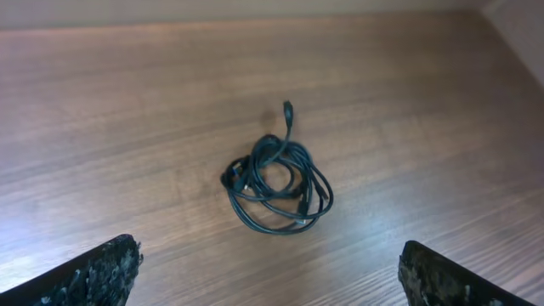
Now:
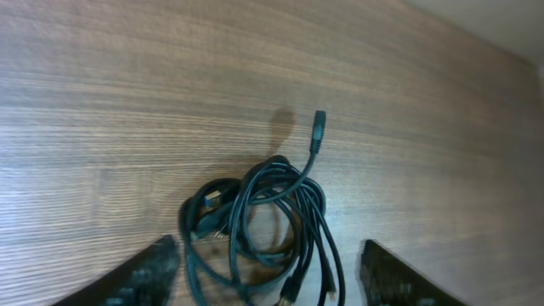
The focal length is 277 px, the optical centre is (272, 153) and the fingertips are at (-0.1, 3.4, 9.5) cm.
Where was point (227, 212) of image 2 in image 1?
[248, 174]
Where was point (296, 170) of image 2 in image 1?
[282, 140]
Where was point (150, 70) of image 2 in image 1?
[183, 116]
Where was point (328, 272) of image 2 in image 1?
[325, 193]
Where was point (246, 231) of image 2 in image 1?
[263, 182]
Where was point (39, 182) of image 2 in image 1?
[148, 182]
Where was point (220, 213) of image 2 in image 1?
[244, 176]
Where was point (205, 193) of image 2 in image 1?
[231, 165]
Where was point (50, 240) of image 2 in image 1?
[162, 208]
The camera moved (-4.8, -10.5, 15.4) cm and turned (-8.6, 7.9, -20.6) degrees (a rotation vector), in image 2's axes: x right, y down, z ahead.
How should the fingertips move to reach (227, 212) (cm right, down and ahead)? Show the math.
In image 1: (248, 174)
Lens distortion: small
Without the rotation = (248, 174) rotated by (8.6, -7.9, 20.6) degrees = (211, 116)
Parallax in y = 116 - 212 = -96 px
Pixels from centre = 116 - 153 = -37 px
Depth = (focal length * move down - pixels from centre * move ahead) / parallax = (277 * (-10.5) - (-37) * 15.4) / (-96) = (-2908.5 - (-569.8)) / (-96) = -2338.7 / (-96) = 24.4 cm
Right of the camera = (x - centre x) * depth / focal length = (227 - 272) * 24.4 / 277 = -4.0 cm
Down from the camera = (y - centre y) * depth / focal length = (212 - 153) * 24.4 / 277 = 5.2 cm
Offset = (right, down, depth) - fingertips = (-4.0, 5.2, 24.4) - (-0.1, 3.4, 9.5) = (-3.9, 1.8, 14.9) cm
Is that point where the fingertips would close? no
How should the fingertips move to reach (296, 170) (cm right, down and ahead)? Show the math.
In image 1: (282, 140)
Lens distortion: small
Without the rotation = (282, 140) rotated by (8.6, -7.9, 20.6) degrees = (256, 96)
Parallax in y = 96 - 170 = -74 px
Pixels from centre = 96 - 153 = -57 px
Depth = (focal length * move down - pixels from centre * move ahead) / parallax = (277 * (-10.5) - (-57) * 15.4) / (-74) = (-2908.5 - (-877.8)) / (-74) = -2030.7 / (-74) = 27.4 cm
Right of the camera = (x - centre x) * depth / focal length = (296 - 272) * 27.4 / 277 = 2.4 cm
Down from the camera = (y - centre y) * depth / focal length = (170 - 153) * 27.4 / 277 = 1.7 cm
Offset = (right, down, depth) - fingertips = (2.4, 1.7, 27.4) - (-0.1, 3.4, 9.5) = (2.5, -1.7, 17.9) cm
Is that point where the fingertips would close? no
